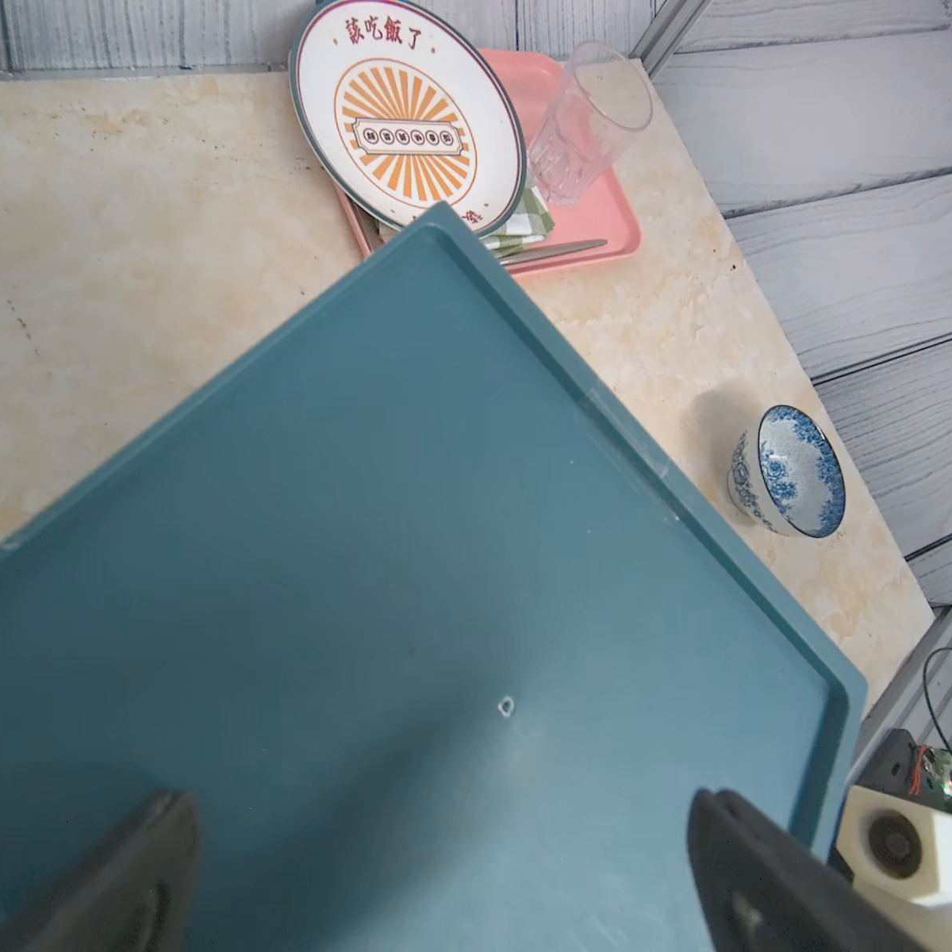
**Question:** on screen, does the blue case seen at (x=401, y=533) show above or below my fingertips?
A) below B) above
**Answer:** B)

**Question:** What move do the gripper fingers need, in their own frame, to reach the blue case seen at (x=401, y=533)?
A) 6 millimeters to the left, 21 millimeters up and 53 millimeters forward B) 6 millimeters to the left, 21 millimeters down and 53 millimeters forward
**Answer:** A)

